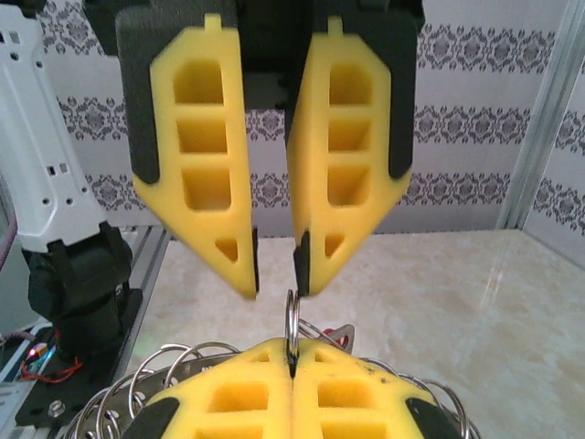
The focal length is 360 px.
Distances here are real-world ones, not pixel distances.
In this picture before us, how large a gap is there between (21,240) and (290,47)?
32.4 cm

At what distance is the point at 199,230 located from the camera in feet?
0.27

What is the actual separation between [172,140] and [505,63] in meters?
0.77

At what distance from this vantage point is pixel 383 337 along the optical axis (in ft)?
1.47

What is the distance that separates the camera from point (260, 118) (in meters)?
0.64

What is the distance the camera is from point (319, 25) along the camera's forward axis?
8.3cm

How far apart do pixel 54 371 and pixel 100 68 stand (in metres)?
0.46

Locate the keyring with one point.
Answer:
[291,318]

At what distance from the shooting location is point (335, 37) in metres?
0.08

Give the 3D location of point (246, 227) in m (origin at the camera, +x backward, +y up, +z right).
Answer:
(-0.084, -0.001, -0.011)

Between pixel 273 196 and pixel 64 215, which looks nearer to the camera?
pixel 64 215

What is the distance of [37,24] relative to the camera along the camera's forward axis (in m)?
0.29

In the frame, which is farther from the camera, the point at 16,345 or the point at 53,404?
the point at 16,345

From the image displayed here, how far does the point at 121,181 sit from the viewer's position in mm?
652

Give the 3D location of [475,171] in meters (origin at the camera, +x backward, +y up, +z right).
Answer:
(-0.748, 0.109, 0.383)

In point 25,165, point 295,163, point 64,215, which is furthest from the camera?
point 64,215

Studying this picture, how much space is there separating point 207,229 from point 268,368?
0.109 feet

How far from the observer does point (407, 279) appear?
1.848 ft
